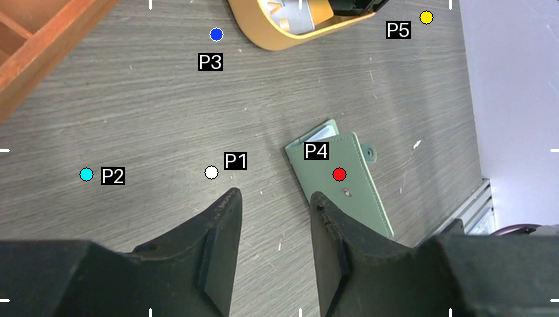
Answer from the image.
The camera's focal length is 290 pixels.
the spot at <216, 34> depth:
0.242 metres.
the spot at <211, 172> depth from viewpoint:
0.236 metres.
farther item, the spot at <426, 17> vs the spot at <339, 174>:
The spot at <426, 17>.
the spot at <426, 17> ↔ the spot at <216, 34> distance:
0.423 metres.
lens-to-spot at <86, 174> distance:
0.181 metres.
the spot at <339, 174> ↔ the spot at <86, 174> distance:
0.186 metres.
